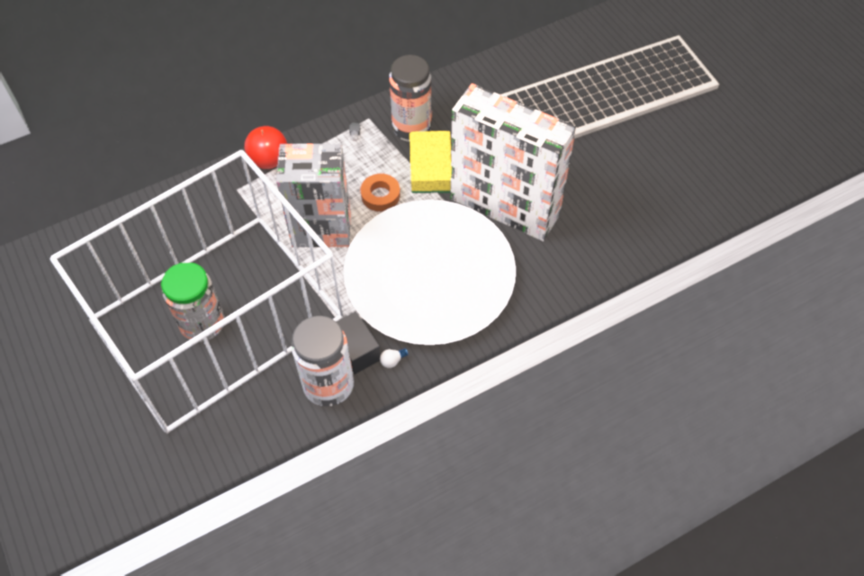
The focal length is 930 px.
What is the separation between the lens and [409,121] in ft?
4.920

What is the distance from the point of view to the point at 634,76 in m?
1.601

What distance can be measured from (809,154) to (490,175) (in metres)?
0.559

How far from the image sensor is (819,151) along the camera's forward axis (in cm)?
153.3

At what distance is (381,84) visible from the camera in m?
2.437

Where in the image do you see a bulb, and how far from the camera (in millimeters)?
[392,357], 1310 millimeters

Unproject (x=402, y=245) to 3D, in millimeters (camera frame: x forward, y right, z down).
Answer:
(1434, -45, -66)

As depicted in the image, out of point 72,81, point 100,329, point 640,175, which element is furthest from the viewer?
point 72,81

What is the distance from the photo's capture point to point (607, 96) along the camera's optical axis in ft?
5.175

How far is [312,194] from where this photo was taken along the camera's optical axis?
1.323 meters

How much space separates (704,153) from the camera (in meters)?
1.533

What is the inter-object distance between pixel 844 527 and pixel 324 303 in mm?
1146

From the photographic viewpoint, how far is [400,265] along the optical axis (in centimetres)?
141.4

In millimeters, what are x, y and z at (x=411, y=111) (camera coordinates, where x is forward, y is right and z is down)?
(1480, -32, -282)

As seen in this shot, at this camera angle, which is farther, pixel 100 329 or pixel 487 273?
pixel 487 273

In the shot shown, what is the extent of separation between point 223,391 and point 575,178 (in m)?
0.650

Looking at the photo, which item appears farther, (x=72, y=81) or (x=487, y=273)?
(x=72, y=81)

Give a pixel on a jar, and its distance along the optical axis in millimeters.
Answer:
(192, 300), 1256 millimeters

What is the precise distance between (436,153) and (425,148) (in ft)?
0.065
